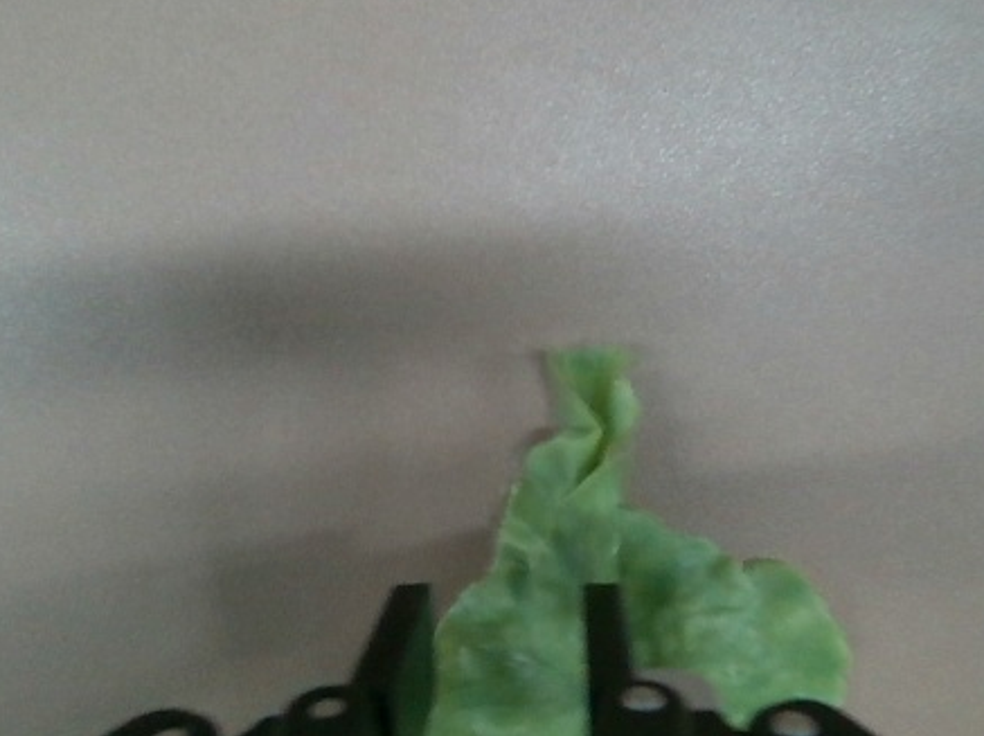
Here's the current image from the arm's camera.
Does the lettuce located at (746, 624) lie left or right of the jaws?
right
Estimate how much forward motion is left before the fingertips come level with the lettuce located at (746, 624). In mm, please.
17
